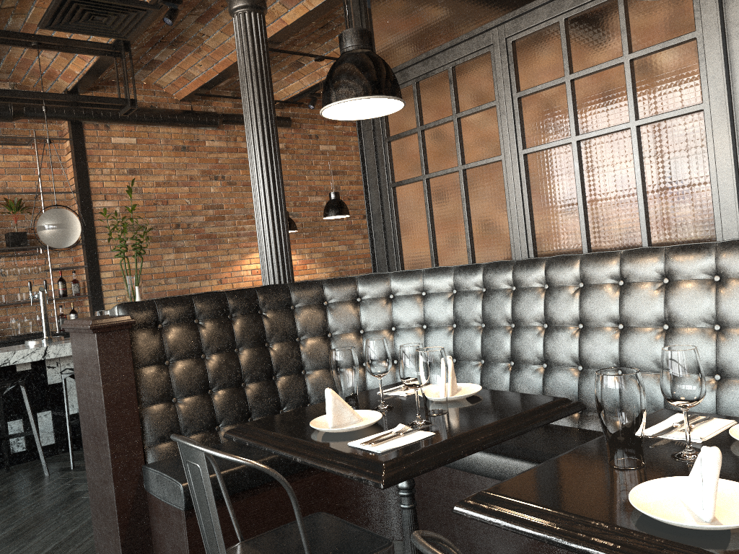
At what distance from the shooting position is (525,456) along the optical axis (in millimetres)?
2310

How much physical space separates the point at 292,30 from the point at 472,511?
5429 mm

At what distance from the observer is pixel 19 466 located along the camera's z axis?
4943mm

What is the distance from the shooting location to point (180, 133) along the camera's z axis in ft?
25.5

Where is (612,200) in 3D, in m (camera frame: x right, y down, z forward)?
(1.16, -0.36, 3.05)

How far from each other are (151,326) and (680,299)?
7.35ft

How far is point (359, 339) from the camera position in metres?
3.42

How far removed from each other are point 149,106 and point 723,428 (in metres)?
7.30

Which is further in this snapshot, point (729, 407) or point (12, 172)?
point (12, 172)

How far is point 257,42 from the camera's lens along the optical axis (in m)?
3.89

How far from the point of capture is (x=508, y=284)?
9.86ft

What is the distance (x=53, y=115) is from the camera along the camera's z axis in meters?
6.67

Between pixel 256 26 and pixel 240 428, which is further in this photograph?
pixel 256 26

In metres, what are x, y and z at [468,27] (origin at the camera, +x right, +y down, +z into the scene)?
(0.56, -1.42, 3.63)

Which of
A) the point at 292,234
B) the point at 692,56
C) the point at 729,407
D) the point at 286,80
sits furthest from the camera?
the point at 292,234

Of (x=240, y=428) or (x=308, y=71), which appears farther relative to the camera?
(x=308, y=71)

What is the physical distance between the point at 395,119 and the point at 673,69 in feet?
5.96

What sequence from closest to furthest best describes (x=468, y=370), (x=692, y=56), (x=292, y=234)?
1. (x=692, y=56)
2. (x=468, y=370)
3. (x=292, y=234)

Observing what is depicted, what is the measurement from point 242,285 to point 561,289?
5947 millimetres

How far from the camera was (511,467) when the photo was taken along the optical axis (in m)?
2.33

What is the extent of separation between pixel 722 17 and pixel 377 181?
2.24m

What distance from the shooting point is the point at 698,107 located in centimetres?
269

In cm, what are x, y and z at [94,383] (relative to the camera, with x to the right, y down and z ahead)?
(-120, 46, 278)
